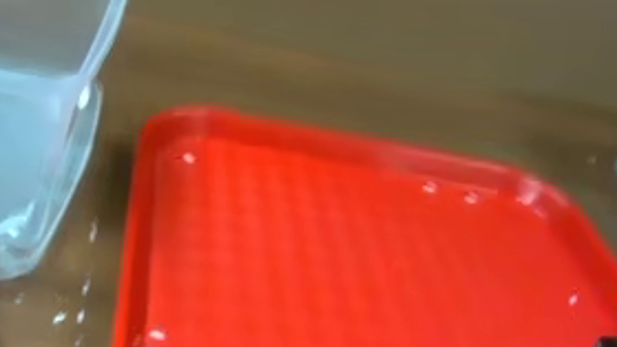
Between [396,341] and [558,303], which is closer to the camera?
[396,341]

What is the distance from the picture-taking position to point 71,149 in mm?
368

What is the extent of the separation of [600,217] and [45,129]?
0.41 m

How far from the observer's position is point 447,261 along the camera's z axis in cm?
43.5

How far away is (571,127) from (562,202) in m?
0.18

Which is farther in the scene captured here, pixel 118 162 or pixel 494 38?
pixel 494 38

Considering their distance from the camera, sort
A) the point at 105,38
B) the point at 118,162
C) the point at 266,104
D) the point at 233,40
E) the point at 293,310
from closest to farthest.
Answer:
1. the point at 105,38
2. the point at 293,310
3. the point at 118,162
4. the point at 266,104
5. the point at 233,40

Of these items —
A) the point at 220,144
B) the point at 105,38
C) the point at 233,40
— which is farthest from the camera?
the point at 233,40

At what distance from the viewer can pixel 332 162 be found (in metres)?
0.49

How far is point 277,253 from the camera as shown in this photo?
0.39 metres

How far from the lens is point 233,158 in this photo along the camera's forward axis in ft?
1.49

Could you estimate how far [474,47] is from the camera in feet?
2.14

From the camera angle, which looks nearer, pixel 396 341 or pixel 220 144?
pixel 396 341

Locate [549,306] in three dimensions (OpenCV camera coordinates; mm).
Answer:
(136, 75, 430)

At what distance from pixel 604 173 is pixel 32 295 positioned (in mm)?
466

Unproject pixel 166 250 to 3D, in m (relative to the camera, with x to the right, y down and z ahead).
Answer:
(-0.073, 0.039, 0.368)

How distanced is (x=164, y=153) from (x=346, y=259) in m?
0.13

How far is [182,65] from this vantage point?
21.42 inches

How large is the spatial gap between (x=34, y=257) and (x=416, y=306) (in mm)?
198

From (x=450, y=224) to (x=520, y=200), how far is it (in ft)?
0.26

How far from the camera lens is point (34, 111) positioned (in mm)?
281

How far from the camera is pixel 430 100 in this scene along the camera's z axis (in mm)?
625

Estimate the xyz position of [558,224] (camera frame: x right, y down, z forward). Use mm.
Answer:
(166, 33, 503)
